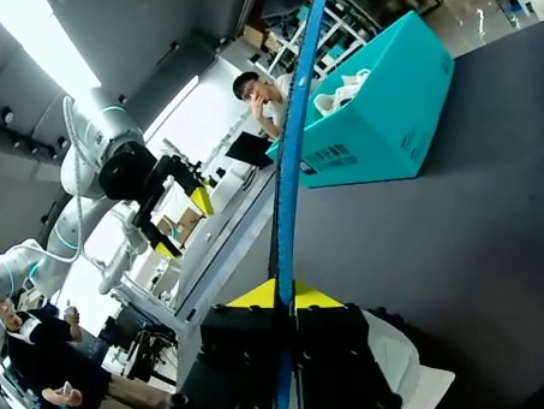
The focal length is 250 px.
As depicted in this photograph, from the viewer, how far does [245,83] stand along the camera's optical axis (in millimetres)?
1507

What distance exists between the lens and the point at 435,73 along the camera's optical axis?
1.040 feet

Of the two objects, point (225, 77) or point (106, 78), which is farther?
point (225, 77)

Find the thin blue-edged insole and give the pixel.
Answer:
(286, 217)

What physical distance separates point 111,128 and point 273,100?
4.594 feet

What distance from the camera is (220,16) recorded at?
3709 mm

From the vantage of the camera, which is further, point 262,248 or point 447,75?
point 262,248

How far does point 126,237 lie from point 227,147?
279.3 cm

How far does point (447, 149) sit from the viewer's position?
271 millimetres

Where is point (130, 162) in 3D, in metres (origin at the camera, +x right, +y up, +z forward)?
(-0.201, 0.055, 0.313)

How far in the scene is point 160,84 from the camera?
4144 millimetres

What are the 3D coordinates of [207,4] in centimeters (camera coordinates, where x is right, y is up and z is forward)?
(-125.2, 358.1, 340.3)

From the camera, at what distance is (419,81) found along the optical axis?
30.2 cm

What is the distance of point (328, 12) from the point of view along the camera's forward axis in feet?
7.959

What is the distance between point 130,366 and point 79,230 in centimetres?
158.6

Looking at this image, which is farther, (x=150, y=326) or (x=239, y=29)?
(x=239, y=29)

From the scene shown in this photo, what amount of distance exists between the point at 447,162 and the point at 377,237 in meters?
0.134

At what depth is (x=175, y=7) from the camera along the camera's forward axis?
2.974 metres
